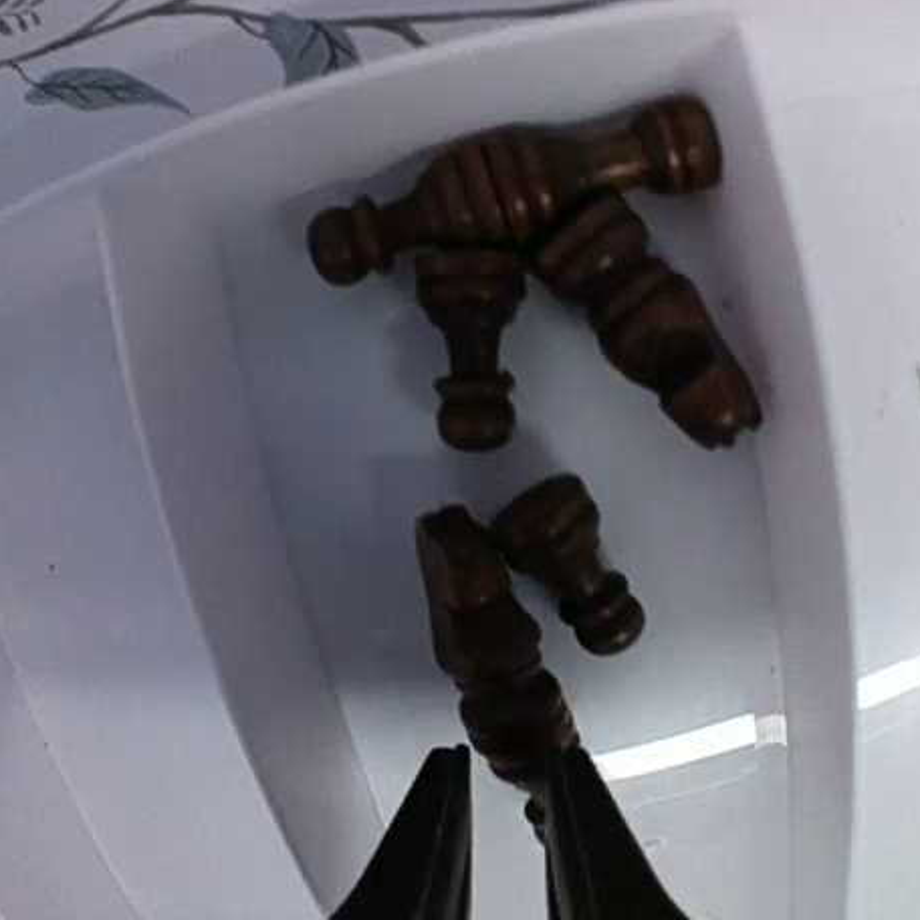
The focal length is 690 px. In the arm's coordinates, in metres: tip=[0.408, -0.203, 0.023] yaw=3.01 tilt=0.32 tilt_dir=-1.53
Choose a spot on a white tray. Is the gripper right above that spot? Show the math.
White tray: at (156, 456)
Going straight down, the gripper lands at: (514, 716)
Offset right in the picture: about -0.043 m
Offset up in the picture: about 0.050 m
Picture right, in the arm's axes = (cos(yaw), sin(yaw)) = (cos(3.01), sin(3.01)) = (-0.991, 0.131)
Picture up, in the arm's axes = (-sin(yaw), cos(yaw)) = (-0.131, -0.991)
Move = offset right * picture right + offset up * picture up = -0.043 * (-0.991, 0.131) + 0.050 * (-0.131, -0.991) = (0.036, -0.055) m
Goal = tip + move = (0.408, -0.203) + (0.036, -0.055) = (0.444, -0.258) m
Length of the move = sqrt(0.036^2 + (-0.055)^2) = 0.066 m
Lined up (within 0.02 m)? 0.066 >= 0.02, so no
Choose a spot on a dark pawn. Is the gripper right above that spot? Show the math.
Dark pawn: at (469, 289)
Going straight down, the gripper lands at: (514, 716)
Offset right in the picture: about -0.005 m
Offset up in the picture: about 0.070 m
Picture right, in the arm's axes = (cos(yaw), sin(yaw)) = (cos(3.01), sin(3.01)) = (-0.991, 0.131)
Picture up, in the arm's axes = (-sin(yaw), cos(yaw)) = (-0.131, -0.991)
Move = offset right * picture right + offset up * picture up = -0.005 * (-0.991, 0.131) + 0.070 * (-0.131, -0.991) = (-0.004, -0.070) m
Goal = tip + move = (0.408, -0.203) + (-0.004, -0.070) = (0.404, -0.273) m
Length of the move = sqrt((-0.004)^2 + (-0.070)^2) = 0.070 m
Lined up (within 0.02 m)? 0.070 >= 0.02, so no
